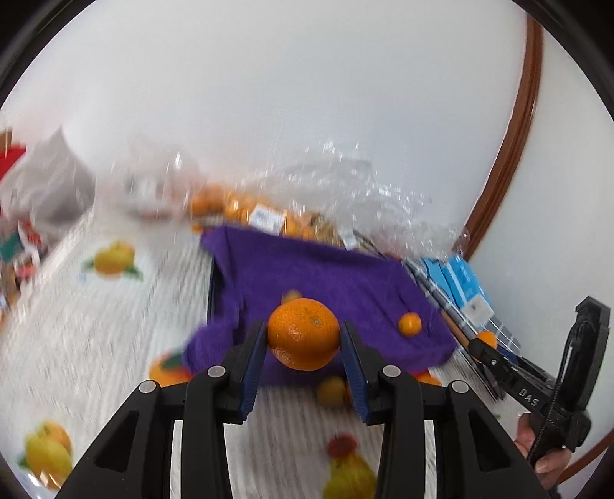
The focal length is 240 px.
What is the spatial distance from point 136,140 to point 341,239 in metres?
0.369

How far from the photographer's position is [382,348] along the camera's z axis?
0.275 meters

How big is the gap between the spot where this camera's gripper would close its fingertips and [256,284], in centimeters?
16.9

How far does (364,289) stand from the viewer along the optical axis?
0.370m

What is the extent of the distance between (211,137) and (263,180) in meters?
0.142

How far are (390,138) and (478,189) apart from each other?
39.2cm

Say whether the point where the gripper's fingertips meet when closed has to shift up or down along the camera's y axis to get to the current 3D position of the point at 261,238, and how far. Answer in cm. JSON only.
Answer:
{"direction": "up", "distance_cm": 7.5}

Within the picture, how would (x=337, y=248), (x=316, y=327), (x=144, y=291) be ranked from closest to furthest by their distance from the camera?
(x=316, y=327), (x=144, y=291), (x=337, y=248)

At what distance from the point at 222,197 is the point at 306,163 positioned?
183 mm

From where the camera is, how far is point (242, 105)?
367mm

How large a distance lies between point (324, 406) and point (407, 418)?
164mm

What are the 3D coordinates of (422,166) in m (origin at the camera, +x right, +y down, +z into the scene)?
(0.306, -0.256, 0.512)

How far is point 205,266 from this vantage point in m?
0.286

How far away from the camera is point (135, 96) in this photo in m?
0.287

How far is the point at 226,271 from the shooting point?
248 mm

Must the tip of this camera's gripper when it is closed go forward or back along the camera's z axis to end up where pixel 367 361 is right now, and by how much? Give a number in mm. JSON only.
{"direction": "back", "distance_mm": 46}

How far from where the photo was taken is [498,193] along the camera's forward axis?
54.1 cm

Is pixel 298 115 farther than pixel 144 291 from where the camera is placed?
Yes

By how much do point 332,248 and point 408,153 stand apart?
13.34 inches

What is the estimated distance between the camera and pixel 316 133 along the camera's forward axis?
429 millimetres

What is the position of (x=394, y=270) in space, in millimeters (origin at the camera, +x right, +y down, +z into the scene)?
(167, 8, 415)

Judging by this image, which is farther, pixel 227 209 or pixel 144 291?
pixel 227 209

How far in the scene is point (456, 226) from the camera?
649 millimetres

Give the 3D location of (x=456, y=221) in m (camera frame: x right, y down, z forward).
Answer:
(0.492, -0.144, 0.639)

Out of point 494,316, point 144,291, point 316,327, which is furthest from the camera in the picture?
point 494,316

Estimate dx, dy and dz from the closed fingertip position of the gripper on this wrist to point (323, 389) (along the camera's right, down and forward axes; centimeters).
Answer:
(1.8, 7.4, 5.8)

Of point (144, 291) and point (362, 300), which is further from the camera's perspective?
point (362, 300)
